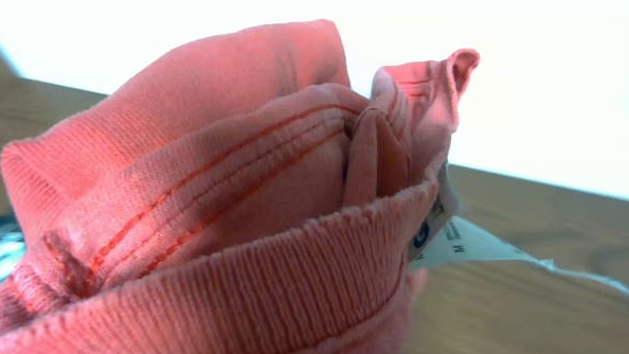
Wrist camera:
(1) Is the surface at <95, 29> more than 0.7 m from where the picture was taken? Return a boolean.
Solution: false
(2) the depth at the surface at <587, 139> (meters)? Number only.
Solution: 0.38
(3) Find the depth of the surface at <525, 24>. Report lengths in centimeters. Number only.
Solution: 30
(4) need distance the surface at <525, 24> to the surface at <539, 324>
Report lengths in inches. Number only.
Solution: 11
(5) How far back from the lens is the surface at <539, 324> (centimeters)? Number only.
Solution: 35
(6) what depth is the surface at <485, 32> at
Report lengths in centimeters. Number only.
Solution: 31
